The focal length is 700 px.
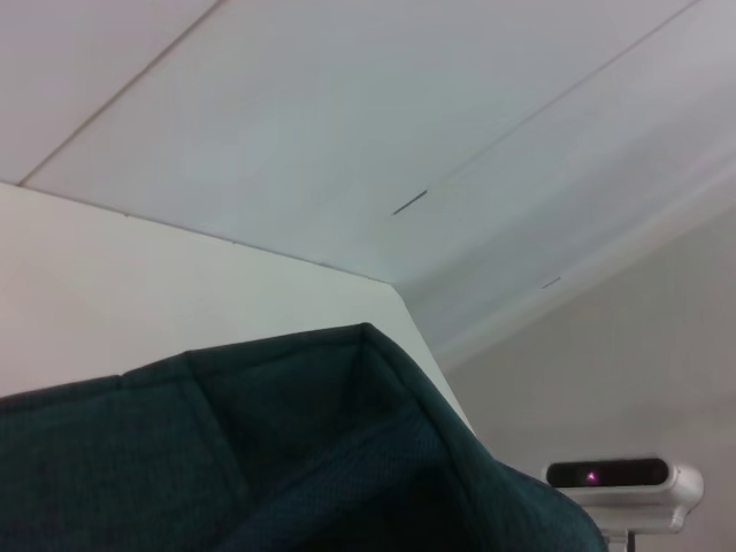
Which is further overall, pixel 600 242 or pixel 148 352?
pixel 600 242

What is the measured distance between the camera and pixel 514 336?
155.3 centimetres

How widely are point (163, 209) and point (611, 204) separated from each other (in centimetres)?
71.9

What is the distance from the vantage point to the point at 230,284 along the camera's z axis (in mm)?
588

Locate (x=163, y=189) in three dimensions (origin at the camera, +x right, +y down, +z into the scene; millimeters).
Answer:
(-142, -65, 507)

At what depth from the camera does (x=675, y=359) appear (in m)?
1.426

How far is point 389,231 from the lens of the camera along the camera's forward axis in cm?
76.2

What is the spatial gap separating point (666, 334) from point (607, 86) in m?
0.908

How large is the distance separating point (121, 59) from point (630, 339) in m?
1.305

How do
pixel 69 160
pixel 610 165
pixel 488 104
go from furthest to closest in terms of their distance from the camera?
pixel 610 165
pixel 488 104
pixel 69 160

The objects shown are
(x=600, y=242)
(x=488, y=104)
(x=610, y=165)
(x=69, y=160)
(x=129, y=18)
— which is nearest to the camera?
(x=129, y=18)

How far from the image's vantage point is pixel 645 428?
1.440 meters

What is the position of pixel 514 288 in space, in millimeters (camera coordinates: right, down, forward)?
(271, 15, 1237)

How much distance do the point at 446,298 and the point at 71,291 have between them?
0.757 m

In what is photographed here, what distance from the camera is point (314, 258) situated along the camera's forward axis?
2.424 feet

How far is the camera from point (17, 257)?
404mm

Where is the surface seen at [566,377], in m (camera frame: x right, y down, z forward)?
(0.440, 0.211, 1.507)

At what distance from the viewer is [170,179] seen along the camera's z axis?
1.641ft

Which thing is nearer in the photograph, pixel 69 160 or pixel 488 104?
pixel 69 160

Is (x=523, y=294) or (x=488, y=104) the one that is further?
(x=523, y=294)

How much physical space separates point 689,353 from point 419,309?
2.134ft

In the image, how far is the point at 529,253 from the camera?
108.3 centimetres

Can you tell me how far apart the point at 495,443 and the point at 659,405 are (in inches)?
13.70
